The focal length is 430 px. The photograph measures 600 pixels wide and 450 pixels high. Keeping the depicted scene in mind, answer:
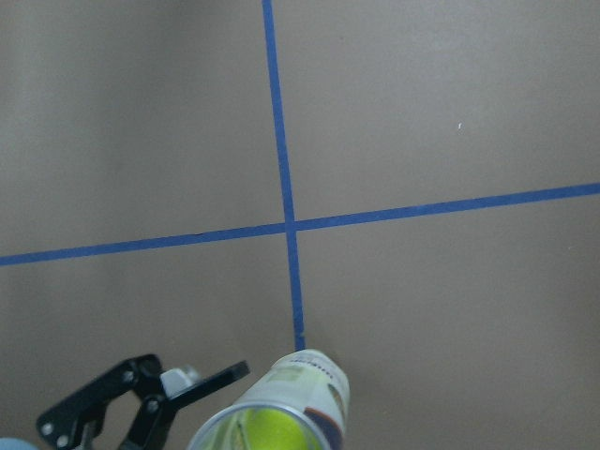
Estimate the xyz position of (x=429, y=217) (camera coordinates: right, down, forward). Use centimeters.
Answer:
(12.3, -0.6, 40.9)

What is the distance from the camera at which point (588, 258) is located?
1.264 feet

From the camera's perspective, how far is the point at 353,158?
42.4cm

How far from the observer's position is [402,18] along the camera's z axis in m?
0.430

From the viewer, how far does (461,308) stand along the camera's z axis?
0.396 m

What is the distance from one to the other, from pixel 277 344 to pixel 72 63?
1.236ft

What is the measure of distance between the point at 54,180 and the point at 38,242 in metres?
0.068

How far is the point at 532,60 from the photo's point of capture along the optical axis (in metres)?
0.409

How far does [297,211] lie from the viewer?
426 mm

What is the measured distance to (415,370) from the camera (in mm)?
396

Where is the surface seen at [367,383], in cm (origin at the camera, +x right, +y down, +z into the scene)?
(6.4, 14.7, 40.0)

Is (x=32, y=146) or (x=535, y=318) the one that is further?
(x=32, y=146)

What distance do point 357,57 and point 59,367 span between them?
0.437 meters

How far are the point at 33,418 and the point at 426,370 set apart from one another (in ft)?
1.301

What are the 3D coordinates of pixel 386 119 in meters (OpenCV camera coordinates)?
(0.086, -0.102, 0.423)

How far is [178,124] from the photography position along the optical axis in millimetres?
453

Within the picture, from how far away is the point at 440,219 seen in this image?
407mm

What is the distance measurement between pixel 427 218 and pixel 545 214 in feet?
0.340

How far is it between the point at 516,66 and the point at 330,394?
34.5 cm
